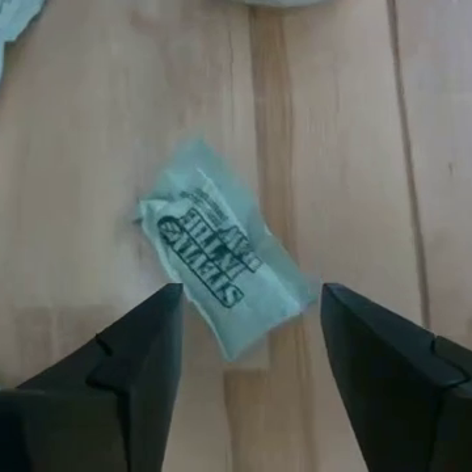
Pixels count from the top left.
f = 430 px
The object referred to as the pale green packet at <222, 255> is roughly 54 mm long.
The width across the pale green packet at <222, 255> works out to 32 mm.
The pale green packet at <222, 255> lies at roughly 119 mm from the camera.
